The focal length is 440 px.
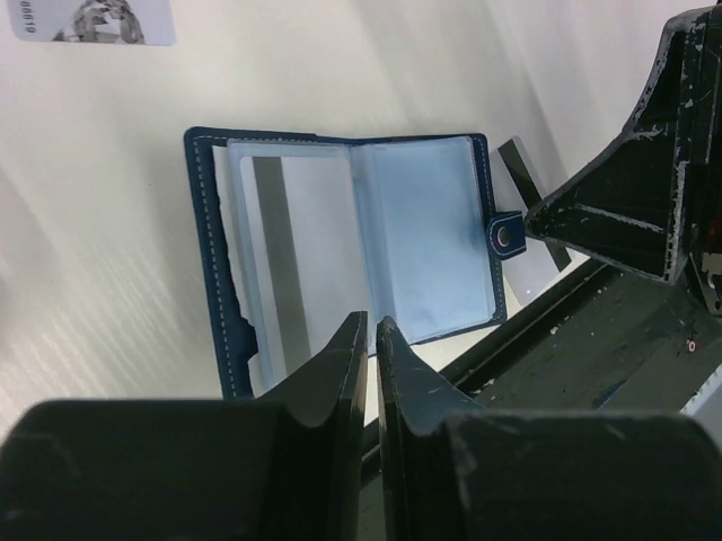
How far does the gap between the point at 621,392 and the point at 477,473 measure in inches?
11.99

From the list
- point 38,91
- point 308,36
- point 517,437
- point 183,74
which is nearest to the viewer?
point 517,437

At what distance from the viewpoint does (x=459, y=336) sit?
0.238m

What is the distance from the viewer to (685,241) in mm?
175

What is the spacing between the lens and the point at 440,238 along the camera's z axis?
21.8 centimetres

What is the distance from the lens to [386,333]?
0.124 m

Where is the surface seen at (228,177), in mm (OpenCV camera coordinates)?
(-51, -35, 163)

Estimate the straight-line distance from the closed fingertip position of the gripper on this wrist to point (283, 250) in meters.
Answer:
0.045

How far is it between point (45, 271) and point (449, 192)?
175mm

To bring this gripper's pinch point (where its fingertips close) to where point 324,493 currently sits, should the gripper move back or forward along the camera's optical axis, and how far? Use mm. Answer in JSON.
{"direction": "back", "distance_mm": 90}

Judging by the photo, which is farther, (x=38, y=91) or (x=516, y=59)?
(x=516, y=59)

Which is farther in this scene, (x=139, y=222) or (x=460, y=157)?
(x=460, y=157)

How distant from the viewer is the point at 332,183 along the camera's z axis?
7.21 inches

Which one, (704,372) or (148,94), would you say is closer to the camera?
(148,94)

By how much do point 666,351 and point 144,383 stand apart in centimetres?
32.2

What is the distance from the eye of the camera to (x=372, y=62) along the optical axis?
8.40 inches

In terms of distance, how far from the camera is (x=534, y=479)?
30mm

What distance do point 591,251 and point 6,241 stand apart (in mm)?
245

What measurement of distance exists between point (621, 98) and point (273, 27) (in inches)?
9.07

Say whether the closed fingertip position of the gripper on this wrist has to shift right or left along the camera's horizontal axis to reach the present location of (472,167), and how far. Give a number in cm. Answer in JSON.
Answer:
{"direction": "right", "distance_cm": 5.3}

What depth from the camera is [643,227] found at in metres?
0.189

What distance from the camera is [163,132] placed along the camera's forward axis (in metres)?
0.176

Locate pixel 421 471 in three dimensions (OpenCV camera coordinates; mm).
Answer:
(6, 23, 50)

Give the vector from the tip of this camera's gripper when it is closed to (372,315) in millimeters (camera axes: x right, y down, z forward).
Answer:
(2, 1, 52)

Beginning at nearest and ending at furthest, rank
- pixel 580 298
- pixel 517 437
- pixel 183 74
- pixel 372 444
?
pixel 517 437 < pixel 183 74 < pixel 372 444 < pixel 580 298

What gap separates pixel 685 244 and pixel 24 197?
9.99 inches

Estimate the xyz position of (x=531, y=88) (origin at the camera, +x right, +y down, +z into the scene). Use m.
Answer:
(0.097, -0.107, 0.256)
